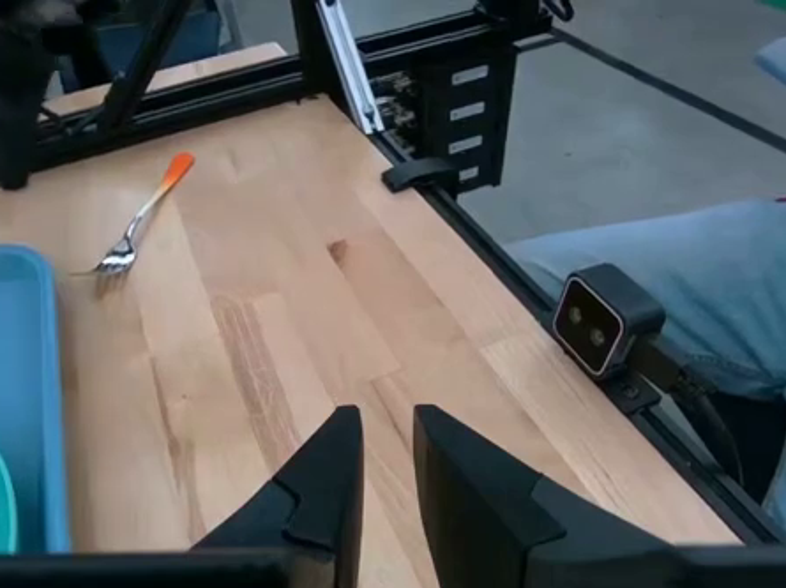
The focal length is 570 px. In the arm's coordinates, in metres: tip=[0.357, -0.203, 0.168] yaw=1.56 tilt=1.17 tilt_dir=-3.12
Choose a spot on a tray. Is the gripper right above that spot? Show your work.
Tray: at (7, 354)
Where the gripper would land: below the picture
Offset right in the picture ≈ -0.240 m
Offset up in the picture ≈ 0.200 m
Picture right, in the arm's axes = (cos(yaw), sin(yaw)) = (cos(1.56), sin(1.56)) = (0.011, 1.000)
Picture up, in the arm's axes = (-sin(yaw), cos(yaw)) = (-1.000, 0.011)
Move = offset right × picture right + offset up × picture up = -0.240 × (0.011, 1.000) + 0.200 × (-1.000, 0.011) = (-0.203, -0.238) m
Goal = tip + move = (0.357, -0.203) + (-0.203, -0.238) = (0.154, -0.441) m
Length of the move = √((-0.203)² + (-0.238)²) = 0.313 m
Lined up (within 0.02 m)? 0.313 ≥ 0.02, so no
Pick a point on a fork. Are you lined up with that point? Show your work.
Fork: at (117, 262)
Where the gripper would land: below the picture
Offset right in the picture ≈ -0.183 m
Offset up in the picture ≈ 0.282 m
Picture right, in the arm's axes = (cos(yaw), sin(yaw)) = (cos(1.56), sin(1.56)) = (0.011, 1.000)
Picture up, in the arm's axes = (-sin(yaw), cos(yaw)) = (-1.000, 0.011)
Move = offset right × picture right + offset up × picture up = -0.183 × (0.011, 1.000) + 0.282 × (-1.000, 0.011) = (-0.284, -0.180) m
Goal = tip + move = (0.357, -0.203) + (-0.284, -0.180) = (0.073, -0.383) m
Length of the move = √((-0.284)² + (-0.180)²) = 0.336 m
Lined up (within 0.02 m)? 0.336 ≥ 0.02, so no
